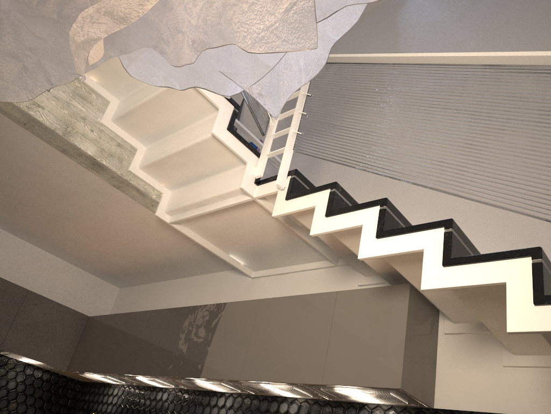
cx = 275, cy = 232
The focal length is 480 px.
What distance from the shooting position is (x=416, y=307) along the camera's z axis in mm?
2422

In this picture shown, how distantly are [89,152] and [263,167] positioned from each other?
1.10 m

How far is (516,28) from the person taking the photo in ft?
10.9

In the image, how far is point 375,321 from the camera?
2438mm

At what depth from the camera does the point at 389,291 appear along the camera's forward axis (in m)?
2.47

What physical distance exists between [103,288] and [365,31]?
3.72 metres

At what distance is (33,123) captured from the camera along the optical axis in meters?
2.77

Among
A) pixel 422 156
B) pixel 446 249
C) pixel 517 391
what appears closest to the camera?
pixel 446 249

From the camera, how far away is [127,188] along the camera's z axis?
321cm

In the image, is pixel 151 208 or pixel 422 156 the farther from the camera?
pixel 151 208

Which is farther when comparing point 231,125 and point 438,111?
point 231,125

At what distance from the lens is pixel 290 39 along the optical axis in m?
0.54

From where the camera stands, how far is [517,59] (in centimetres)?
191

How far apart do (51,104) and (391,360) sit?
2372mm

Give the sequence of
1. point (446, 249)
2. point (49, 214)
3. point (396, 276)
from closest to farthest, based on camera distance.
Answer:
point (446, 249)
point (396, 276)
point (49, 214)

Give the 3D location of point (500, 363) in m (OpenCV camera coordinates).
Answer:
(1.08, 0.62, 2.30)

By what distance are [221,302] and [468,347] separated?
2073 millimetres

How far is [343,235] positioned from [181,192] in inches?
53.8

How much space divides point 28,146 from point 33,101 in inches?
15.8

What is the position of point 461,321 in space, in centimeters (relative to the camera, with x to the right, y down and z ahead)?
(96, 46, 247)

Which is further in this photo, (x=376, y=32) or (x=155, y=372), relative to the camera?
(x=376, y=32)

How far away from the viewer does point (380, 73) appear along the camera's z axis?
8.04 ft

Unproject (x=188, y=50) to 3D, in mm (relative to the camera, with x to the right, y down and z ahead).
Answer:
(-123, -257, 670)
